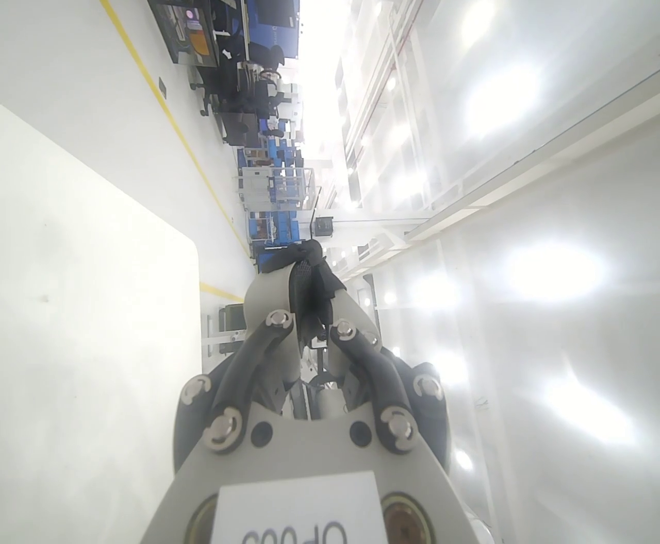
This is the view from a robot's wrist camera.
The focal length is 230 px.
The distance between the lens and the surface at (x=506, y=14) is 3.2 m.
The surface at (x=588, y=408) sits 2.9 m from the camera.
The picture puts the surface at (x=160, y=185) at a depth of 1.9 m.
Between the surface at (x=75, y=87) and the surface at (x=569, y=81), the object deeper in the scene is the surface at (x=569, y=81).
